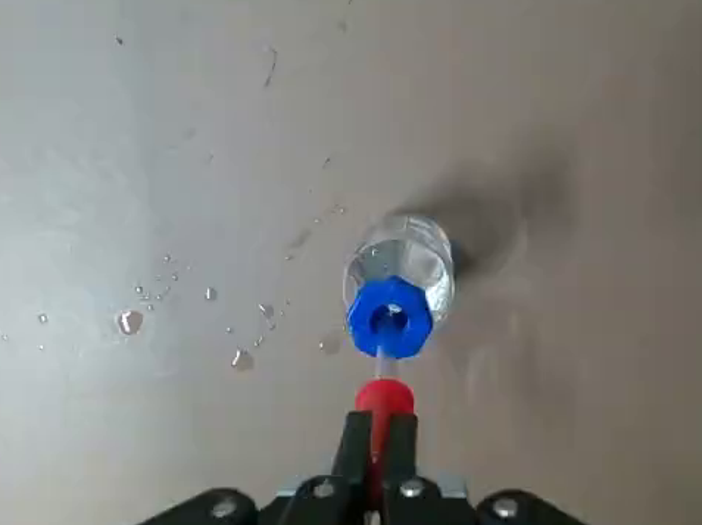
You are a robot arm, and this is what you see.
Prompt: How far forward must the end effector still travel before its fingertips draw even with the blue cap?
A: 0.16 m B: 0.05 m C: 0.27 m D: 0.09 m
Response: D

Prompt: Camera frame question: should the TCP go up or down to point at the blue cap?
A: up B: down
Response: A

